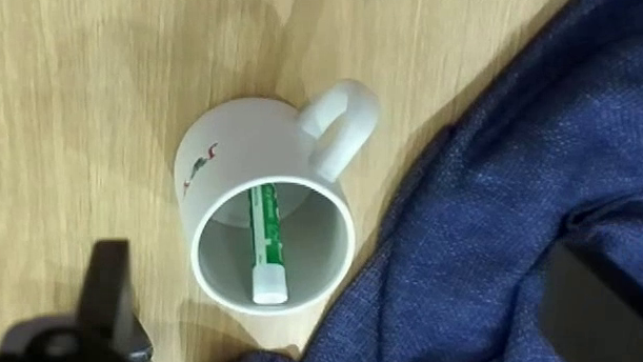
Input: what is distance of the green marker at <265, 225> to the camera
Output: It's roughly 16.1 inches from the lens.
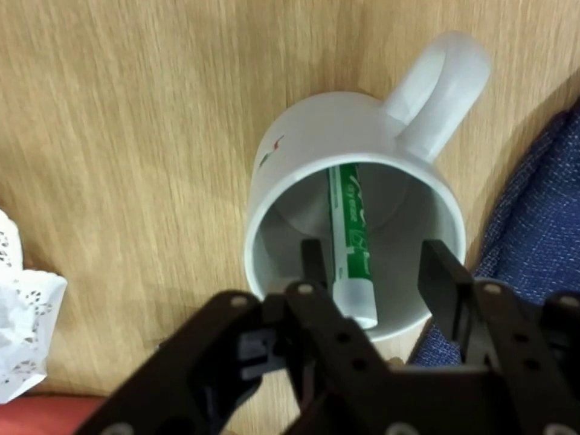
Input: what is distance of the white mug at <322, 129> to the camera
Output: It's roughly 7.1 inches from the lens.
